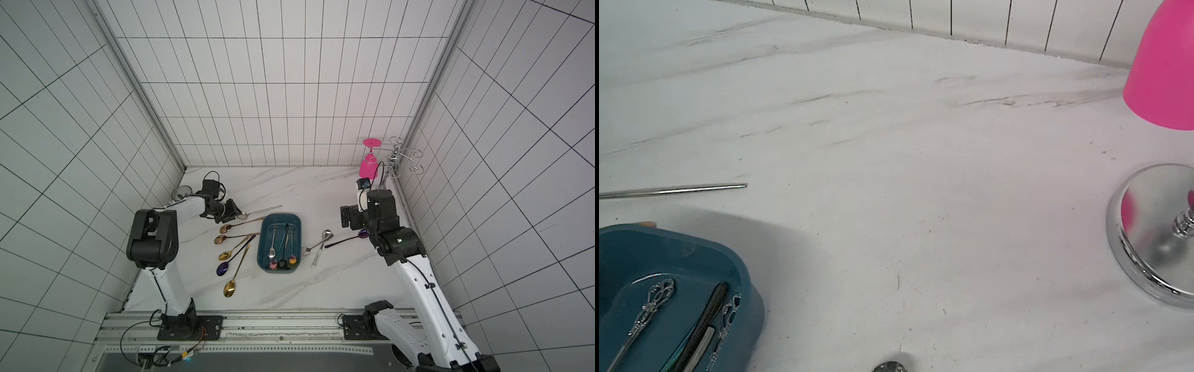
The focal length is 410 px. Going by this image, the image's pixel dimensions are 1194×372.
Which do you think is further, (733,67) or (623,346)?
(733,67)

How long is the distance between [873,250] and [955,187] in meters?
0.108

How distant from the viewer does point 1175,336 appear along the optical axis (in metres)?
0.325

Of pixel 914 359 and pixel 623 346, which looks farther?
pixel 623 346

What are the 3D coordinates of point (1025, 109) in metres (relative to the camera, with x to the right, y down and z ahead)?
(0.160, -0.086, 0.483)

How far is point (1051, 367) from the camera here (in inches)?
13.04

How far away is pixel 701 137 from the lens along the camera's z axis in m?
0.520

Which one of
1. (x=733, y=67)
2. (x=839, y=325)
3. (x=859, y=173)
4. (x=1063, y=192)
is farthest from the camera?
(x=733, y=67)

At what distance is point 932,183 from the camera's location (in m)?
0.446

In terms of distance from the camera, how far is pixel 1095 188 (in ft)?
1.364

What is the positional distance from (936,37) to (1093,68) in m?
0.214

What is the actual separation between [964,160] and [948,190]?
0.135 feet

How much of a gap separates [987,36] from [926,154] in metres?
0.212

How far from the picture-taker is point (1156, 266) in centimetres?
34.2

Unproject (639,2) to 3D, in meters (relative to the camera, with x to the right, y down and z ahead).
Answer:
(-0.344, -0.234, 0.663)

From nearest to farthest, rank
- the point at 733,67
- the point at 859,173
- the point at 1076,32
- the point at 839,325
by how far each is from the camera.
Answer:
the point at 839,325 → the point at 859,173 → the point at 1076,32 → the point at 733,67

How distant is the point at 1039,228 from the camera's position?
15.79 inches

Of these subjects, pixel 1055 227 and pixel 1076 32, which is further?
pixel 1076 32

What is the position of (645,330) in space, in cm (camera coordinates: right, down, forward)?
(-21.8, 12.2, 40.4)

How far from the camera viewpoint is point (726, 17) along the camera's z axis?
629mm

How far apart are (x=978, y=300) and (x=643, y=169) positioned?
388mm

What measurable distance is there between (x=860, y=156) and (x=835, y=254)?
11.4 centimetres

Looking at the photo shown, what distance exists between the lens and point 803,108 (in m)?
0.526
